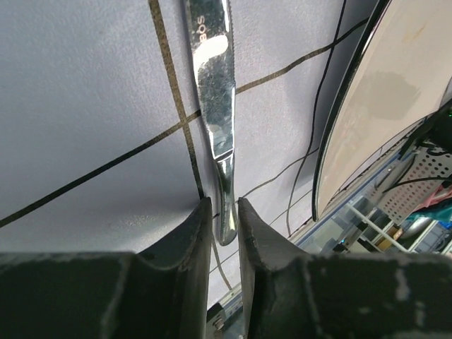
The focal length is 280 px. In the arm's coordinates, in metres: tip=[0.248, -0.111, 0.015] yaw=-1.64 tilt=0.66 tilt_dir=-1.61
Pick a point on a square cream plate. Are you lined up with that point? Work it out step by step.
Square cream plate: pixel (402, 85)
Spot straight below the gripper: (224, 204)
Offset right in the picture ≈ 0.180 m
Offset up in the picture ≈ 0.003 m
Picture right, in the arm's axes = (cos(yaw), sin(yaw)) = (cos(-1.64), sin(-1.64)) = (-0.069, -0.998)
Picture up, in the arm's axes = (-sin(yaw), cos(yaw)) = (0.998, -0.069)
Move = offset right × picture right + offset up × picture up = 0.180 × (-0.069, -0.998) + 0.003 × (0.998, -0.069) = (-0.009, -0.180) m
Target = tip + move = (0.248, -0.111) + (-0.009, -0.180) = (0.239, -0.291) m
Distance to move = √((-0.009)² + (-0.180)²) = 0.180 m
Lined up (within 0.02 m)? 0.180 ≥ 0.02, so no
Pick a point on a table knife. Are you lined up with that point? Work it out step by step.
Table knife: pixel (215, 91)
Spot straight below the gripper: (224, 204)
Offset right in the picture ≈ -0.001 m
Offset up in the picture ≈ 0.071 m
Picture right, in the arm's axes = (cos(yaw), sin(yaw)) = (cos(-1.64), sin(-1.64)) = (-0.069, -0.998)
Picture up, in the arm's axes = (-sin(yaw), cos(yaw)) = (0.998, -0.069)
Move = offset right × picture right + offset up × picture up = -0.001 × (-0.069, -0.998) + 0.071 × (0.998, -0.069) = (0.071, -0.004) m
Target = tip + move = (0.248, -0.111) + (0.071, -0.004) = (0.319, -0.115) m
Distance to move = √(0.071² + (-0.004)²) = 0.071 m
Lined up (within 0.02 m)? 0.071 ≥ 0.02, so no
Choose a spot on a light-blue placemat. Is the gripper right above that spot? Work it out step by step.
Light-blue placemat: pixel (85, 106)
Spot straight below the gripper: (224, 204)
Offset right in the picture ≈ -0.042 m
Offset up in the picture ≈ 0.081 m
Picture right, in the arm's axes = (cos(yaw), sin(yaw)) = (cos(-1.64), sin(-1.64)) = (-0.069, -0.998)
Picture up, in the arm's axes = (-sin(yaw), cos(yaw)) = (0.998, -0.069)
Move = offset right × picture right + offset up × picture up = -0.042 × (-0.069, -0.998) + 0.081 × (0.998, -0.069) = (0.084, 0.036) m
Target = tip + move = (0.248, -0.111) + (0.084, 0.036) = (0.332, -0.075) m
Distance to move = √(0.084² + 0.036²) = 0.091 m
Lined up (within 0.02 m)? 0.091 ≥ 0.02, so no
